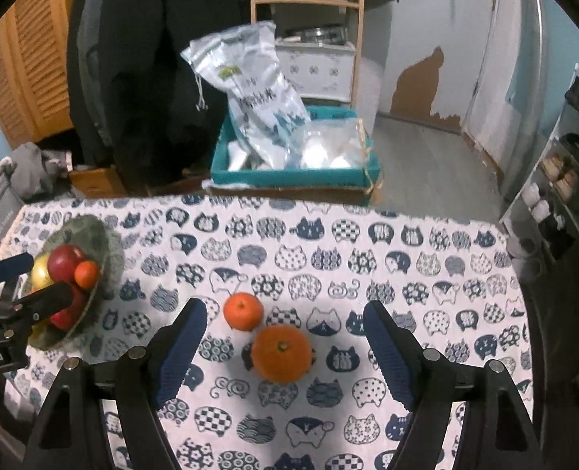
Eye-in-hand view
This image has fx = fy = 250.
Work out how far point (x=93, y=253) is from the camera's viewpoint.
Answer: 0.338 m
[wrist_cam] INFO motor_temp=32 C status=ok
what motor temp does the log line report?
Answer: The motor temp is 32 C.
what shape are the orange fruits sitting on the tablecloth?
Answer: They are round.
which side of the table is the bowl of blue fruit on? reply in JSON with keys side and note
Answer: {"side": "left", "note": "the fruit in the bowl isn't blue, it includes red and orange pieces"}
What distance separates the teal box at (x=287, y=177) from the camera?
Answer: 0.477 m
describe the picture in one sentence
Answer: A black gripper reaches over a table with a cat-print cloth, with orange fruits in the middle, a bowl of fruit on the left and a teal bin holding plastic bags behind.
